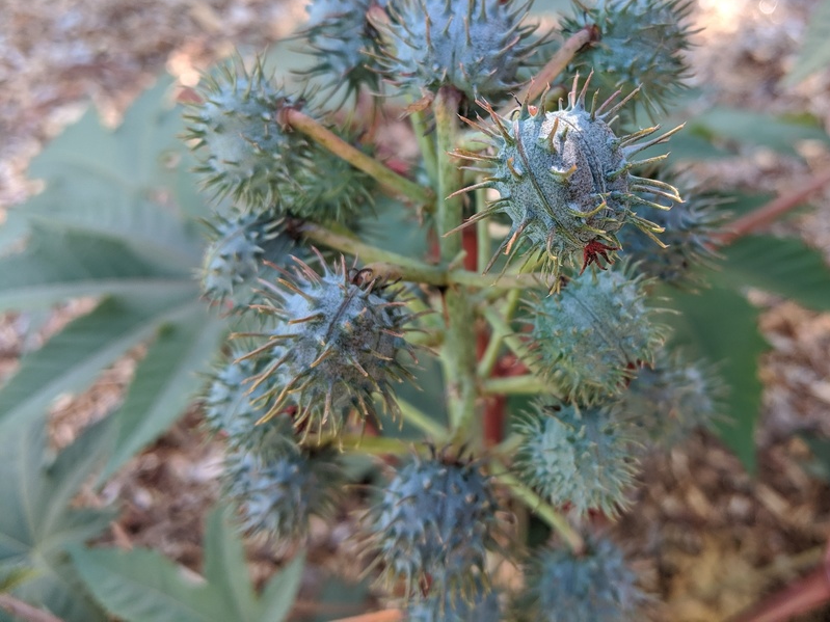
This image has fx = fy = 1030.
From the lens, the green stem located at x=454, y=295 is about 6.1 inches away.
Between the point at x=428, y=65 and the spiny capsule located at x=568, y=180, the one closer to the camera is the spiny capsule located at x=568, y=180.
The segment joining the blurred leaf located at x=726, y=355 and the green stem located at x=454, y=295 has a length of 4.0 inches.
